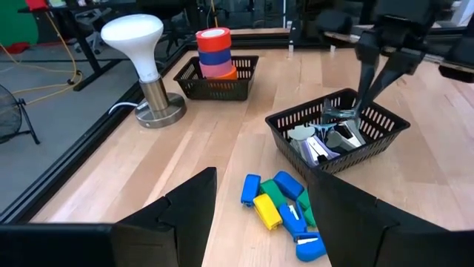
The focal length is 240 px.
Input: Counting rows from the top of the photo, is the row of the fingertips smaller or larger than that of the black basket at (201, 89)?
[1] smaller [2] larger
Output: [2] larger
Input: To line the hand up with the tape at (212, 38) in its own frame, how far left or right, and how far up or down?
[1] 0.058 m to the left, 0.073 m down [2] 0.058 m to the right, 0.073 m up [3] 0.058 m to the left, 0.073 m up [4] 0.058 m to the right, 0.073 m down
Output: [3] 0.058 m to the left, 0.073 m up
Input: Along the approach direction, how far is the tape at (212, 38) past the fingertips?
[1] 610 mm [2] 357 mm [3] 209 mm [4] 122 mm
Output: [2] 357 mm
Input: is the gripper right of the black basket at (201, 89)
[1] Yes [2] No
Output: [1] Yes
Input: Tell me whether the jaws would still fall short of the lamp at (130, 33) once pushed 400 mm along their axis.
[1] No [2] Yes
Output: [1] No
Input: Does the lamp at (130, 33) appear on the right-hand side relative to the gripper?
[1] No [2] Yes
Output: [1] No
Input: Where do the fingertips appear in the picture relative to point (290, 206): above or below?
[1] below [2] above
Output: [2] above
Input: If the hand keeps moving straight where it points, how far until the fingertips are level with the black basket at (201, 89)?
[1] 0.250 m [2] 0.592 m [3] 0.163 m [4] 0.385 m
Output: [4] 0.385 m
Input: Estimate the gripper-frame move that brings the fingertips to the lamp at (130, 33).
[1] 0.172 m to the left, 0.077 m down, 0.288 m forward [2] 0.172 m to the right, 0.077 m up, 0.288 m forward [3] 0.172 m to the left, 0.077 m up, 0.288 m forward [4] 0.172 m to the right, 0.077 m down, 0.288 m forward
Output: [3] 0.172 m to the left, 0.077 m up, 0.288 m forward
